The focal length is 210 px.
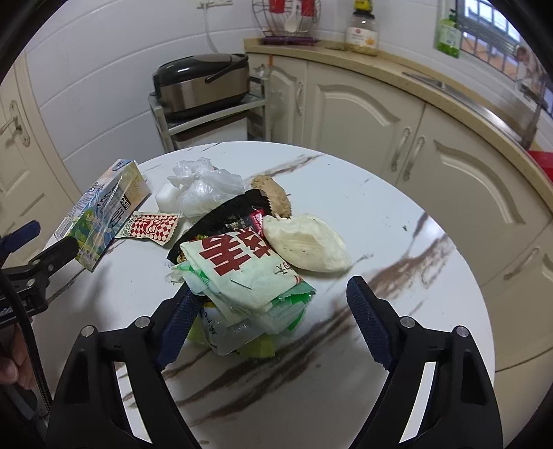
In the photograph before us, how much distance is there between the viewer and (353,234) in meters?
0.181

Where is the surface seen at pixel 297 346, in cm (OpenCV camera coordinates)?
(1.6, 8.2, 12.4)

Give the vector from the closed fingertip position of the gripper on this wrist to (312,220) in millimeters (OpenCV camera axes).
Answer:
(27, -38, 22)

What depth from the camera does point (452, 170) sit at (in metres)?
0.363

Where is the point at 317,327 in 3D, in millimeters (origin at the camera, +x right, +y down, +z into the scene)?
(30, 72, 132)

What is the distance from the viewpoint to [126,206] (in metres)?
0.188

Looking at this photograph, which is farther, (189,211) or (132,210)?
(132,210)

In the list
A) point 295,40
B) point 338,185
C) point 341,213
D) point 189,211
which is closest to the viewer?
point 189,211

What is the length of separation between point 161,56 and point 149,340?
38.84 inches

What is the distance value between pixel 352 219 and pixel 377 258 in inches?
1.77

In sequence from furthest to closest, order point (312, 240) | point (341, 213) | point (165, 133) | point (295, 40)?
point (295, 40) > point (165, 133) > point (341, 213) > point (312, 240)

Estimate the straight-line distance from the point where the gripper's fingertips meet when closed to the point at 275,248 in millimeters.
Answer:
23

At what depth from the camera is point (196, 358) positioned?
0.117 metres

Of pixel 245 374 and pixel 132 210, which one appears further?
pixel 132 210

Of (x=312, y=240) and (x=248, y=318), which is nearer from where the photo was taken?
(x=248, y=318)

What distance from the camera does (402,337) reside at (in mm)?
63

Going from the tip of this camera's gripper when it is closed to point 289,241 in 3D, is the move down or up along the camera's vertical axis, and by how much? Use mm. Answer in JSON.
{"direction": "up", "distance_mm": 24}

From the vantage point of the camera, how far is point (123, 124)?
2.253ft

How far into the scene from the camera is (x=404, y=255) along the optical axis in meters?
0.165

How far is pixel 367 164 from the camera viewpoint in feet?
1.954

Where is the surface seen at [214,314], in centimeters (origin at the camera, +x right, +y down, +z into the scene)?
(-3.0, 4.6, 9.7)

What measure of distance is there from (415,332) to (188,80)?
2.442 feet

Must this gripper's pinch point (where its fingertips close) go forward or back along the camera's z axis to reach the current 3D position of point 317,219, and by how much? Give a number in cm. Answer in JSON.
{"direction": "forward", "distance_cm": 2.6}

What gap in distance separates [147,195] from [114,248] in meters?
0.075

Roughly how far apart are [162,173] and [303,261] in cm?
21.3

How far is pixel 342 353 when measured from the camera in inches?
4.69

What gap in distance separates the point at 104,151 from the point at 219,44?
0.704 m
